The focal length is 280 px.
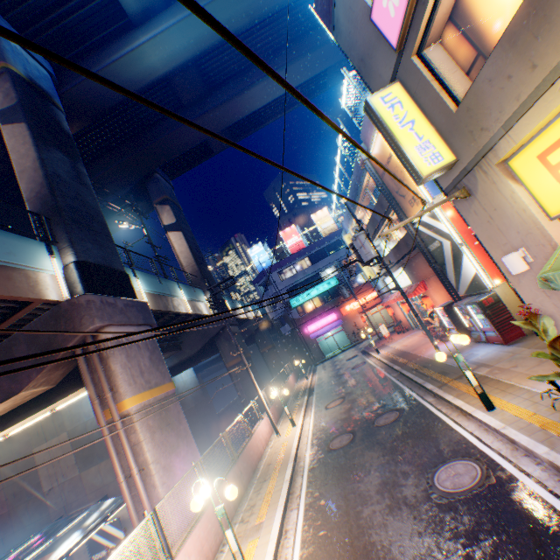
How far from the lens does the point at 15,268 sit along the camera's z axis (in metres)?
9.18

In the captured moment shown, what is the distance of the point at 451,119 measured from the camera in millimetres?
5926

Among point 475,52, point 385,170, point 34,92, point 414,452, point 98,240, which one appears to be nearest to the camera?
point 385,170

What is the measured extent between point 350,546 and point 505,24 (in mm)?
10374

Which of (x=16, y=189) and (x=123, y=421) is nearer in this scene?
(x=123, y=421)

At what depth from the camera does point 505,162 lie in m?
5.41

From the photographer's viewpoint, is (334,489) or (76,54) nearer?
(334,489)

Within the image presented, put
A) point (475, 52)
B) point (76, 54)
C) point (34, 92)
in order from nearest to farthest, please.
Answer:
point (475, 52)
point (34, 92)
point (76, 54)

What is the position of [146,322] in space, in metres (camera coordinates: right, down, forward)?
(-6.20, 1.97, 13.01)

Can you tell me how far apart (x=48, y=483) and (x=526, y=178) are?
99.4 feet

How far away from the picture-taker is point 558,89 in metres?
3.92

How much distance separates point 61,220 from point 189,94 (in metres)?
17.1

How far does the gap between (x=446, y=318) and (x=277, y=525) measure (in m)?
13.4

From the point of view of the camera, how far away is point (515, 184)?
5.41m

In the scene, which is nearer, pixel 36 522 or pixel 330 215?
pixel 36 522

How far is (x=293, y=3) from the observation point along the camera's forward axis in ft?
68.2

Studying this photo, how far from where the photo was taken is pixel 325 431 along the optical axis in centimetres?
1322

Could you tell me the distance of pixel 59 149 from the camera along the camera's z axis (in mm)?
13844

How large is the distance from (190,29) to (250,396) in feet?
85.9

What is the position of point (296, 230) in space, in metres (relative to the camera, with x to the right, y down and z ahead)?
(2.63, -8.02, 45.41)

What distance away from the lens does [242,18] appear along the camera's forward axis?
18.6 m

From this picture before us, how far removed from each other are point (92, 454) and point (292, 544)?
63.6 feet

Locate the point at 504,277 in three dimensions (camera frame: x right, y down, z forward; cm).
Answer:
(586, -6, 731)
